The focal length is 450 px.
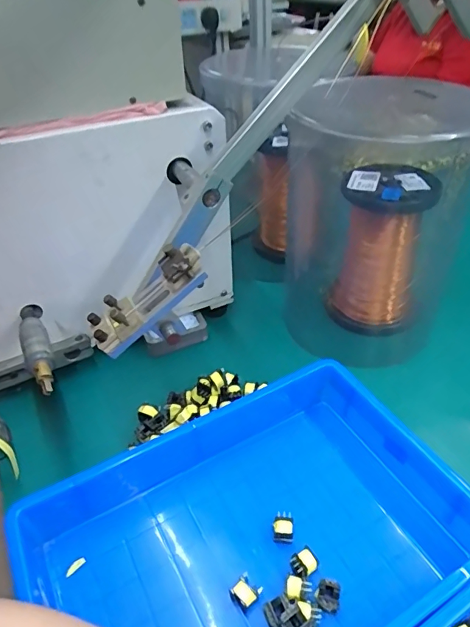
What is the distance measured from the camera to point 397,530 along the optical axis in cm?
43.4

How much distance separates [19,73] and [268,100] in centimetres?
24.8

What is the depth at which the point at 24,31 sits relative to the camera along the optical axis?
0.39 meters

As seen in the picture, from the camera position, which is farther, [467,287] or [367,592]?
[467,287]

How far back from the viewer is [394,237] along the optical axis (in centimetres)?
59.2

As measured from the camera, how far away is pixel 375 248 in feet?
2.00

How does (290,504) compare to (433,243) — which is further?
(433,243)

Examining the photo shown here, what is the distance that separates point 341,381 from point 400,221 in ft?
0.74

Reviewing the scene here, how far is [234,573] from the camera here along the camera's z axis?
0.41 m

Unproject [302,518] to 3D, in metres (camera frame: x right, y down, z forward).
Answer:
(0.068, 0.205, 0.453)

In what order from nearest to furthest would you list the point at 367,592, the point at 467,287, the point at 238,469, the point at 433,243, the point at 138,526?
the point at 367,592 → the point at 138,526 → the point at 238,469 → the point at 433,243 → the point at 467,287

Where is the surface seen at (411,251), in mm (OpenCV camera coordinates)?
(230, -80, 588)

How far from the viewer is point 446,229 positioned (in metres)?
0.57

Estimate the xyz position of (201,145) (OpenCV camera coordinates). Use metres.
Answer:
(-0.038, -0.193, 0.520)

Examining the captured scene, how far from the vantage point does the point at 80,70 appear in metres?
0.51

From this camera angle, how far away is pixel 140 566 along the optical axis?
0.41m

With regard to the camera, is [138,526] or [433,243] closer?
[138,526]

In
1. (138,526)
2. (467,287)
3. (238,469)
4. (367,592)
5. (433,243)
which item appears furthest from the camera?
(467,287)

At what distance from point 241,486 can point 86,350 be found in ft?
0.86

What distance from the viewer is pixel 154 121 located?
0.48 m

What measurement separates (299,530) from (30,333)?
13.63 inches

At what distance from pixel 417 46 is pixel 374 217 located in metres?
1.02

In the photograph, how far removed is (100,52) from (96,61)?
0.02m
